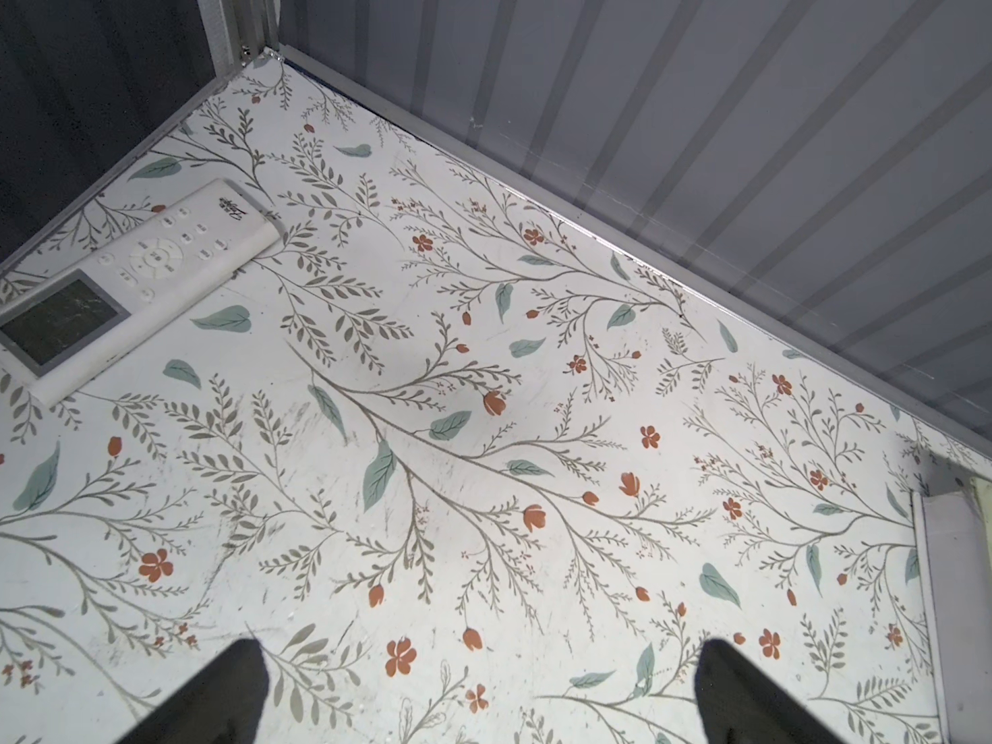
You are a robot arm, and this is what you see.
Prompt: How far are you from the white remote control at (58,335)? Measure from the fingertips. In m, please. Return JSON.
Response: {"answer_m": 0.271}

